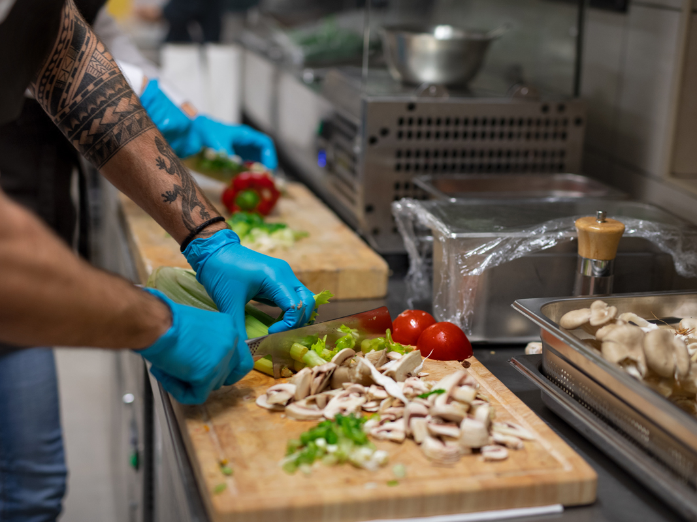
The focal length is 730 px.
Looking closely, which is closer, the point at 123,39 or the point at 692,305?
the point at 692,305

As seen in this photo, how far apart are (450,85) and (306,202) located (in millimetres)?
520

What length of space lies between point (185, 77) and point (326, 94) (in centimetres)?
134

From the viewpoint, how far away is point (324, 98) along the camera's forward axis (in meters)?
1.95

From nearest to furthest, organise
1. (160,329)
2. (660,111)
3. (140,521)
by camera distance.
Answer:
(160,329)
(660,111)
(140,521)

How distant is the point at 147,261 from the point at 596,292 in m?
0.87

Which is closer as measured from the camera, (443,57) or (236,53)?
(443,57)

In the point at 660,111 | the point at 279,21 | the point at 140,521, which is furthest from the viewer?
the point at 279,21

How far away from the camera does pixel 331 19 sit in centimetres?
272

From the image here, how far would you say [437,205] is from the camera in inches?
54.4

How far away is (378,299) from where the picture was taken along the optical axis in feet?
5.01

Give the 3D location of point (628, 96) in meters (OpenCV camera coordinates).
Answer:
(0.66, -0.39, 1.72)

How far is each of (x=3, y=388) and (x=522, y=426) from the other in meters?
1.18

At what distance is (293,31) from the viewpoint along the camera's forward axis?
2.77m

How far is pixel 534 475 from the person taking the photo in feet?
2.72

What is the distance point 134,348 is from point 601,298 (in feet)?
2.17

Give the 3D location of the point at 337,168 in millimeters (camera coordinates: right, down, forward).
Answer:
(-29, -237, 1865)

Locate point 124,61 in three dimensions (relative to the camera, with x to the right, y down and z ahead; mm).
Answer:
(-667, -596, 2165)

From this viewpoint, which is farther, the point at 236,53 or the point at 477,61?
the point at 236,53

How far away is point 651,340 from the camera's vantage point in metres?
0.86

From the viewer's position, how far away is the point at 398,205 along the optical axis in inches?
54.5

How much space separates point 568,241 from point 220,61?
2.21 m

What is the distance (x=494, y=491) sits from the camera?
809 millimetres
